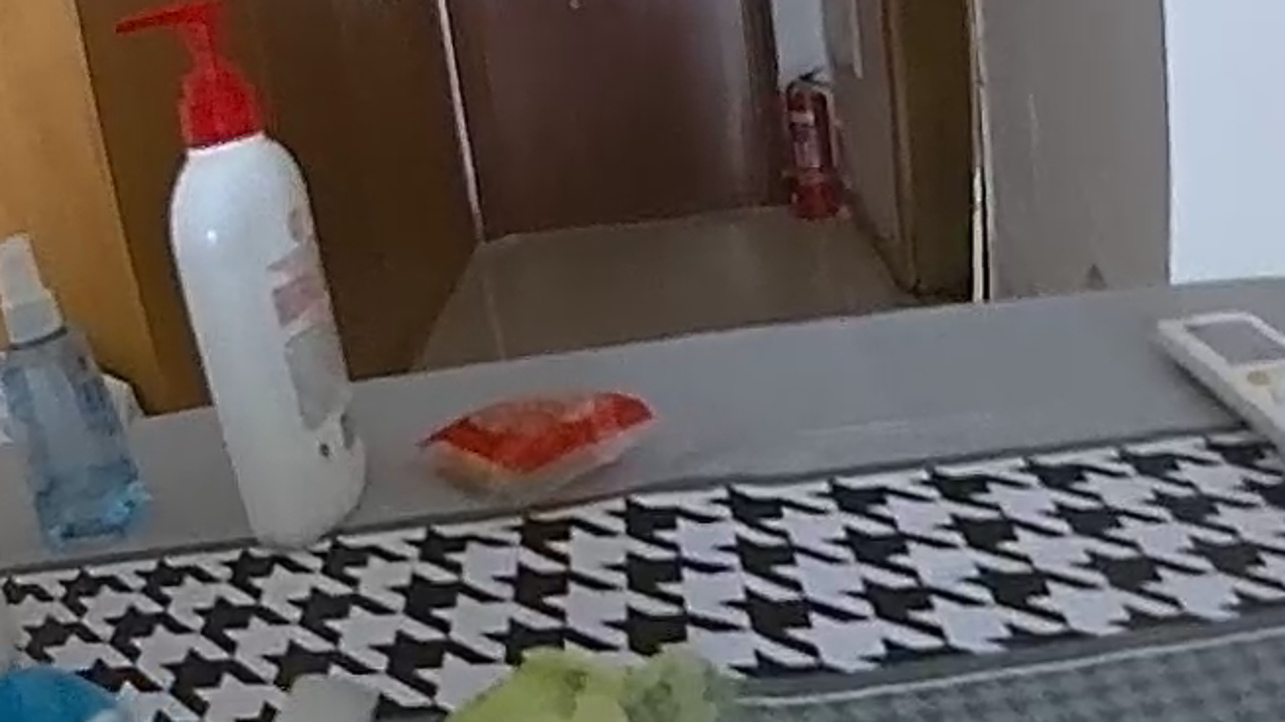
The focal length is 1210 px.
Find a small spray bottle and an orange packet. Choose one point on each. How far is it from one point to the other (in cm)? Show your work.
Small spray bottle: pixel (48, 427), depth ≈ 44.3 cm
Orange packet: pixel (532, 437), depth ≈ 43.1 cm
Difference in the image plane ≈ 19.7 cm
Depth difference = 44.3 - 43.1 = 1.2 cm
Total distance = √(difference in the image plane² + depth difference²) = √(19.7² + 1.2²) = 19.7 cm
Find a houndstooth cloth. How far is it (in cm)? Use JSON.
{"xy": [1014, 583], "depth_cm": 34.6}
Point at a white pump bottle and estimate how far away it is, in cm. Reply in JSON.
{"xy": [256, 325], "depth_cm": 39.5}
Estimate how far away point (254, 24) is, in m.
1.92
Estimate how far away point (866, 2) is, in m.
2.83
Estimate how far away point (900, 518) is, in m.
0.39
